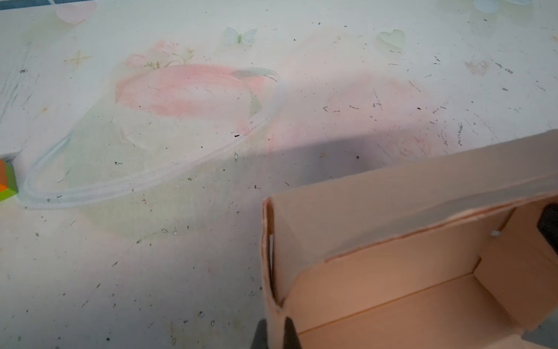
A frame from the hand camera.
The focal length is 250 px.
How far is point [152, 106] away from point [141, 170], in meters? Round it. 0.07 meters
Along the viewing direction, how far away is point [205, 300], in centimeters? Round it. 19 centimeters
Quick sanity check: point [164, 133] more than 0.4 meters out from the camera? no
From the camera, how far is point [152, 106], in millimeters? 275 millimeters
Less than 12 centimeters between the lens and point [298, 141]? no
